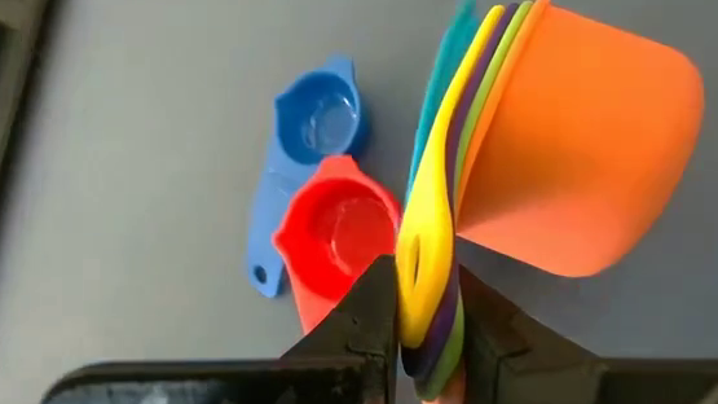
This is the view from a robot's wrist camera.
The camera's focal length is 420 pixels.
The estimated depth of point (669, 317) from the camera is 144 mm.
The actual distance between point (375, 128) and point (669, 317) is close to 146 mm.
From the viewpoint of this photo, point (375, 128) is 212 mm away.
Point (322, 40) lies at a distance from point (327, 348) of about 209 mm.
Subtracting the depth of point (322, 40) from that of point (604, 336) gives -83 mm.
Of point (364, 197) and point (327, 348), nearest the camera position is point (327, 348).
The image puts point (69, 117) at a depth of 353 mm.
